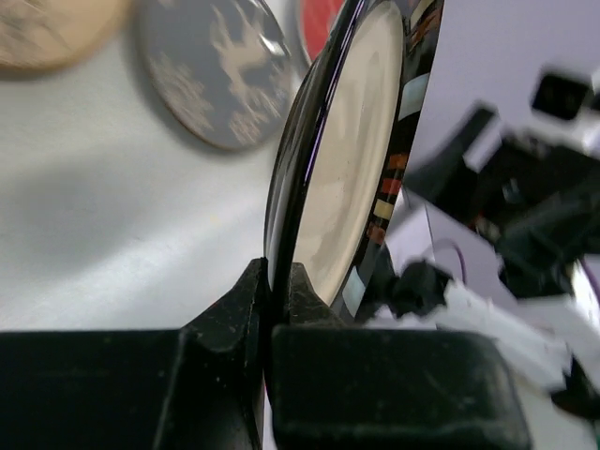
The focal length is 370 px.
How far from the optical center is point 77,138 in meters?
0.332

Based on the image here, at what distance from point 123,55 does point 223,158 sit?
14.9 cm

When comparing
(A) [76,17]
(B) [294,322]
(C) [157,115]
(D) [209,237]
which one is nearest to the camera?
(B) [294,322]

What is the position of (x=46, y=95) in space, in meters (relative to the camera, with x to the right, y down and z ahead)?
(-0.213, -0.115, 0.314)

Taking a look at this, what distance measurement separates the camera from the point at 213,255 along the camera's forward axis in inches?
17.35

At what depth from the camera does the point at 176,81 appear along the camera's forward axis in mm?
397

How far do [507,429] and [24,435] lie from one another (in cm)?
3.8

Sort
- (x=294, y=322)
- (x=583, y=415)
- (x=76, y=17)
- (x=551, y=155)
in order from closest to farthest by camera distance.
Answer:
(x=294, y=322)
(x=551, y=155)
(x=76, y=17)
(x=583, y=415)

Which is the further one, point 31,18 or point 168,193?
point 168,193

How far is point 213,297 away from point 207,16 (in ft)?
1.079

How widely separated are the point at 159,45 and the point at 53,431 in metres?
0.428

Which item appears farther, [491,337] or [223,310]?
[491,337]

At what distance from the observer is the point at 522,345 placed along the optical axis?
0.518 meters

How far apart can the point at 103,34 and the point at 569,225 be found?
431 mm

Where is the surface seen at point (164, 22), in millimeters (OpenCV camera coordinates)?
(-136, -218, 386)

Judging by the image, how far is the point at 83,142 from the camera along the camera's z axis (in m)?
0.336

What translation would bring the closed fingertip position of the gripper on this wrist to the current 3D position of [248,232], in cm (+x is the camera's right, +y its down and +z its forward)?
(-5.2, -1.1, 33.0)

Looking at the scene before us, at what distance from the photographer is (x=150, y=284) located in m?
0.384

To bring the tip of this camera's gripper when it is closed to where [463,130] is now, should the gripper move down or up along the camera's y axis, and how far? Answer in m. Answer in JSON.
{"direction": "up", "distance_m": 0.102}

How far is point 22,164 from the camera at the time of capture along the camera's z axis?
0.303 metres

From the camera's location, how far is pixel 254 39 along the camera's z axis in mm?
470

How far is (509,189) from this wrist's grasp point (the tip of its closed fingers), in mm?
244

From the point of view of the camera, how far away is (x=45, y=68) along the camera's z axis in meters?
0.313

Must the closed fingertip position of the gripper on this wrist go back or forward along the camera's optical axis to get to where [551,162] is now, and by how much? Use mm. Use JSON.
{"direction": "forward", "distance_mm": 135}

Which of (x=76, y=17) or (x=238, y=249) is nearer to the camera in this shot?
(x=76, y=17)

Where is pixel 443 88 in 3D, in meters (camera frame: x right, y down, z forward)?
(0.288, -0.267, 0.696)

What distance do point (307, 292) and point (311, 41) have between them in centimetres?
52.8
